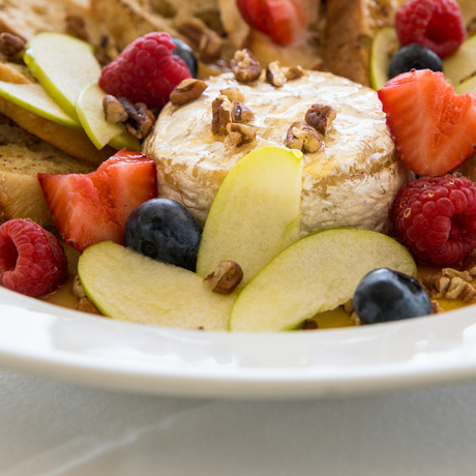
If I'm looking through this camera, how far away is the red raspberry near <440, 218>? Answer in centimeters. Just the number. 40.9
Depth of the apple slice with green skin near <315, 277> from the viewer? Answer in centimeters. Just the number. 38.8
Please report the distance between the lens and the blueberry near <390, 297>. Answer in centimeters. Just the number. 36.7
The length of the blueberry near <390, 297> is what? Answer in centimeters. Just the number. 1.7
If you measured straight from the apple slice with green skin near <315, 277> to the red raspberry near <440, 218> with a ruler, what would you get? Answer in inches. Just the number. 1.6
